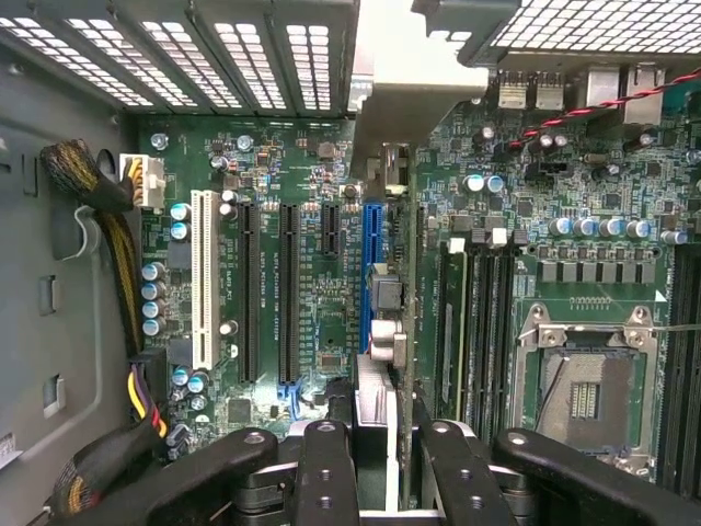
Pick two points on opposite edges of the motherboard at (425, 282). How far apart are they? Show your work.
Real span ≈ 27.2 cm
Edge pixels: (143, 270), (671, 294)
Apparent span = √((671 − 143)² + (294 − 270)²) = 529 px
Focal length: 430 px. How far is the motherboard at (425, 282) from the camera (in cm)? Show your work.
Distance from the camera = focal length × real span ÷ apparent span = 430 × 27.2 ÷ 529 = 22.1 cm
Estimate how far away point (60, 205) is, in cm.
16.5
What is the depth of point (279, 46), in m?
0.132
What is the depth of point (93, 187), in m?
0.149
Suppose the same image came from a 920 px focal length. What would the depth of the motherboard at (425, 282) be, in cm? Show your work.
Distance from the camera = focal length × real span ÷ apparent span = 920 × 27.2 ÷ 529 = 47.3 cm
